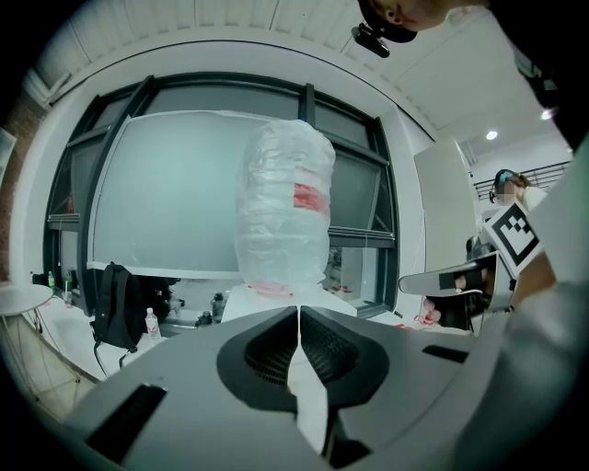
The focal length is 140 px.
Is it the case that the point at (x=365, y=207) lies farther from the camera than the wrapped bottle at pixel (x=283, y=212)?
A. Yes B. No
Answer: A
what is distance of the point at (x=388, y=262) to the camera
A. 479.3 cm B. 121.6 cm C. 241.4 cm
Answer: B
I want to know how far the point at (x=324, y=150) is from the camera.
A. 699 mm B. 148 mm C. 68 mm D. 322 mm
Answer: D
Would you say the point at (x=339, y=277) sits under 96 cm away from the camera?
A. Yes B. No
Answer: B
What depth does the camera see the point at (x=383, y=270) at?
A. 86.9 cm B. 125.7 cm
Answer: B
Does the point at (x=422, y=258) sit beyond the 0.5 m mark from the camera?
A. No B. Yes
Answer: B
